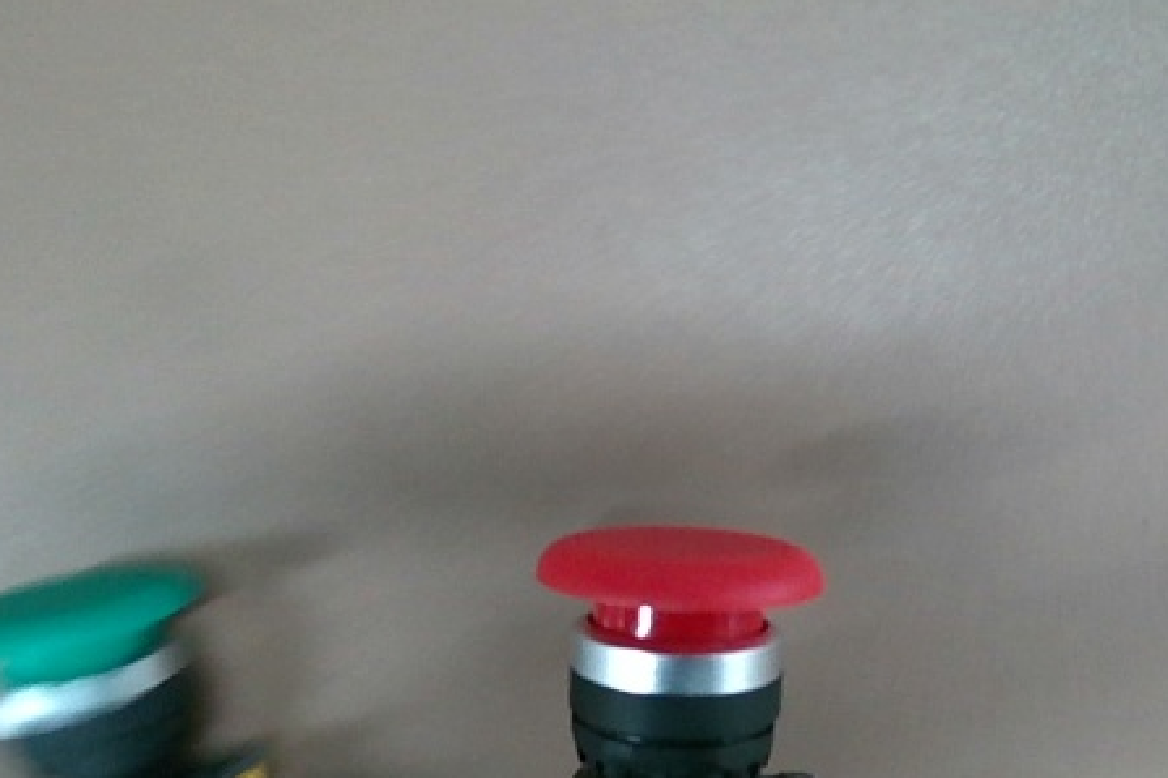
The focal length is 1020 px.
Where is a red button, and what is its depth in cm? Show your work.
Pixel: (675, 573)
Endpoints: (555, 588), (821, 588)
Size in the image = 821 − 555 = 266 px
Real size ≈ 3.8 cm
Depth = focal length × real size / size in the image = 1020 × 3.8 / 266 = 14.6 cm
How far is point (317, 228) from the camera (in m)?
0.177
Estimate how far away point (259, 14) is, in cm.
16.9
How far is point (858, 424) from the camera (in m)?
0.184
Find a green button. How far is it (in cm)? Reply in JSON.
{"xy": [71, 625], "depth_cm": 16.8}
